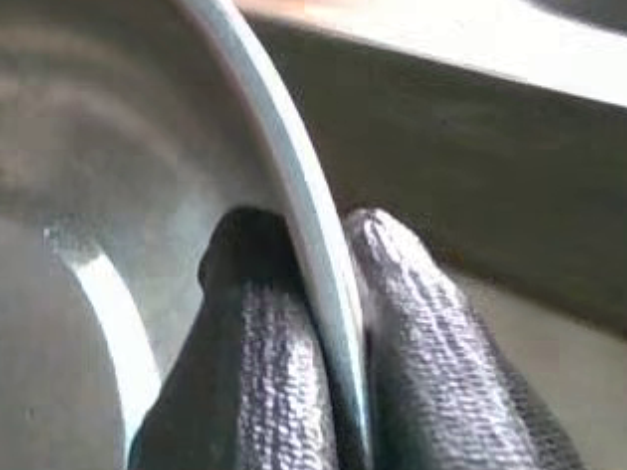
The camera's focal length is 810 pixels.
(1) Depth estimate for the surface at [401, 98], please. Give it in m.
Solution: It's 0.295 m away.
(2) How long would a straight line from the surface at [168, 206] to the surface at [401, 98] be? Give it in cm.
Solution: They're about 18.1 cm apart.
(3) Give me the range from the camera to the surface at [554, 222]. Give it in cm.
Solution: Around 27.8 cm.
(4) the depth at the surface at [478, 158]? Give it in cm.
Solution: 28.5 cm from the camera.
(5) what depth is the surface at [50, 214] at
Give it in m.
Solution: Approximately 0.139 m.
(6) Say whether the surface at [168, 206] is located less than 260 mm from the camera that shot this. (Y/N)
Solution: Y
